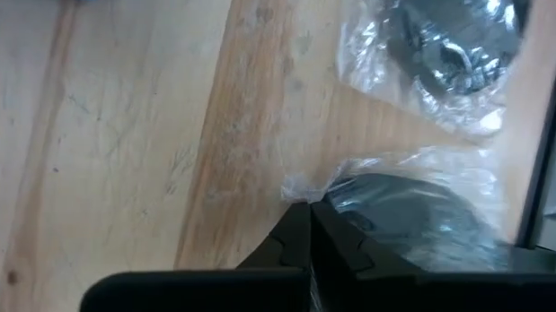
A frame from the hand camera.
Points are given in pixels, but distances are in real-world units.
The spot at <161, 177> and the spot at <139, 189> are 8 millimeters apart.
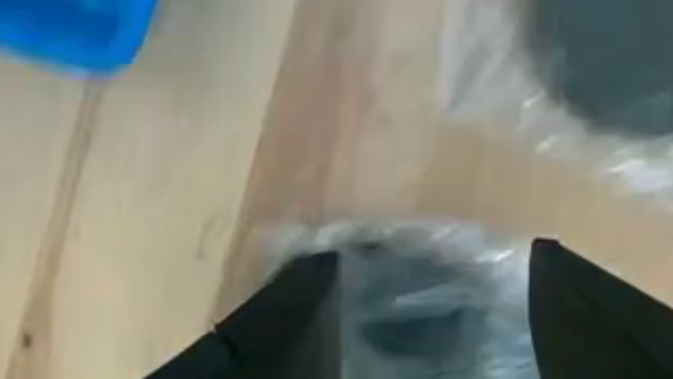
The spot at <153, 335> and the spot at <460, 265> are 86 millimeters apart.
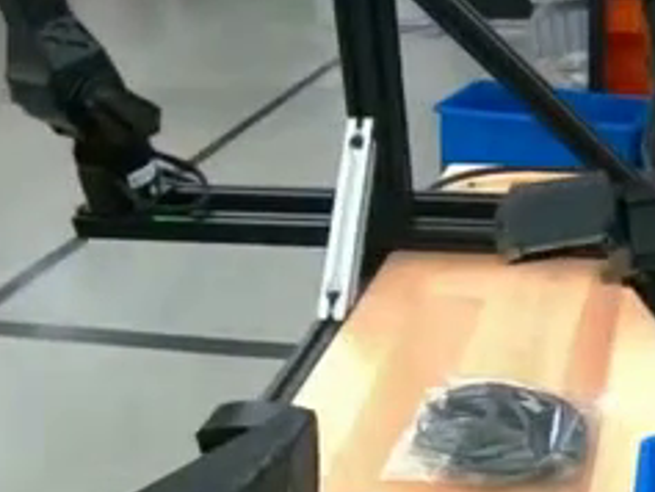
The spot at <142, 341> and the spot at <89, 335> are 154 millimeters apart.
